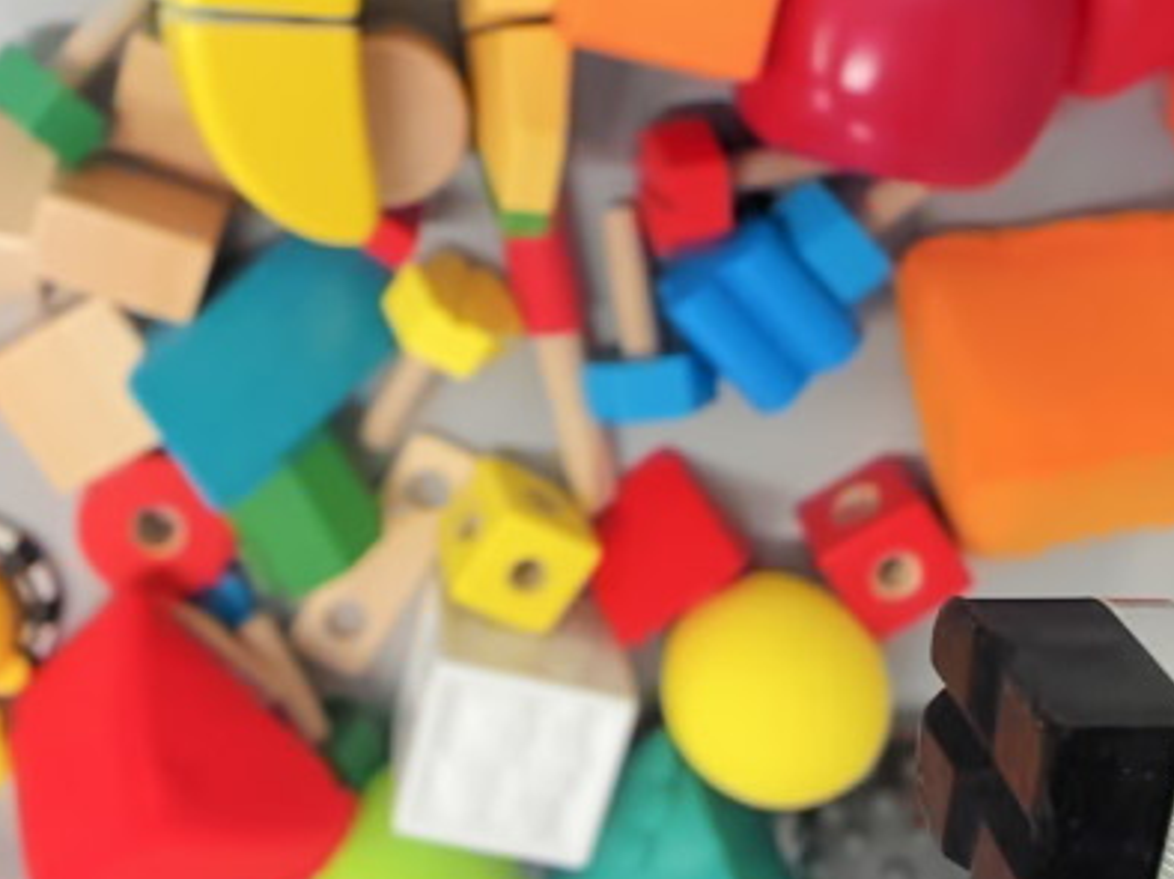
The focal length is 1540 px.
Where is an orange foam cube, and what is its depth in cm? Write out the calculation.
Location: (1086, 373)
Endpoints: (1057, 223), (1120, 533)
Apparent size = √((1120 - 1057)² + (533 - 223)²) = 316 px
Real size ≈ 8.5 cm
Distance from the camera = focal length · real size / apparent size = 1540 · 8.5 / 316 = 41.4 cm
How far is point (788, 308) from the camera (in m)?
0.382
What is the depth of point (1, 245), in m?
0.399
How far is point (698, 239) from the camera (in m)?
0.394
